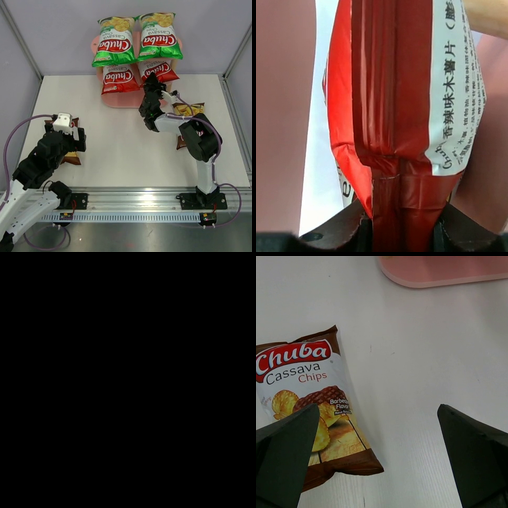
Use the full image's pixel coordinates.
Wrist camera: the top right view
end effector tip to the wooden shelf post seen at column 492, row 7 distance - 12 cm
